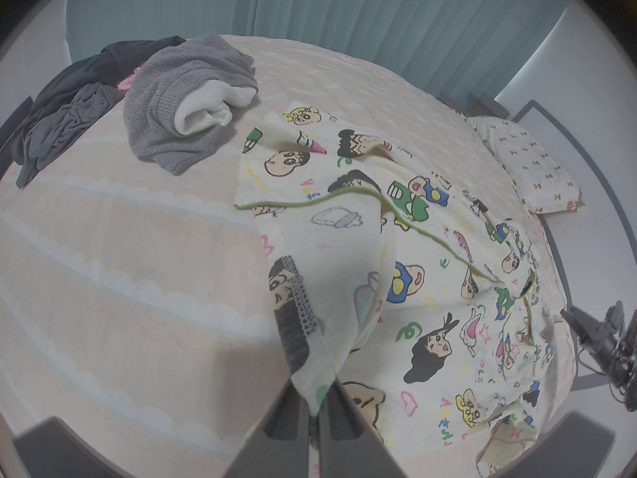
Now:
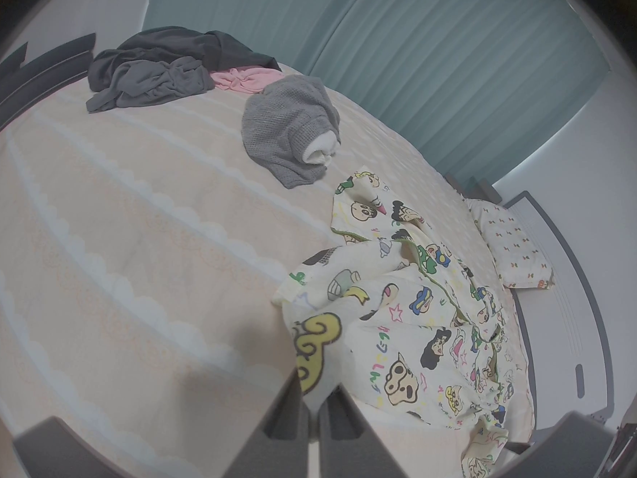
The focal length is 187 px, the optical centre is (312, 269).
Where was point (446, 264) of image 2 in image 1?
[443, 202]
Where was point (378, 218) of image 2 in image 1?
[313, 162]
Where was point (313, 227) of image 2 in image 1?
[202, 214]
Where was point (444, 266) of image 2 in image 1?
[441, 205]
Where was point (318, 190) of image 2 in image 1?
[220, 159]
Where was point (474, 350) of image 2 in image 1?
[500, 317]
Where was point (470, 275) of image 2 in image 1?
[484, 209]
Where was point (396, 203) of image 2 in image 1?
[344, 134]
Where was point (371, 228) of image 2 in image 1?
[300, 182]
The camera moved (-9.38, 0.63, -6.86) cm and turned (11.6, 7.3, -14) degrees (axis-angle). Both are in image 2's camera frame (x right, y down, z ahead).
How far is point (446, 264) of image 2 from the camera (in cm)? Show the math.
In image 1: (443, 202)
Lens distortion: too large to triangulate
Depth ≈ 29.2 cm
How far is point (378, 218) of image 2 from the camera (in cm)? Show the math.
In image 1: (313, 162)
Lens distortion: too large to triangulate
Depth ≈ 24.8 cm
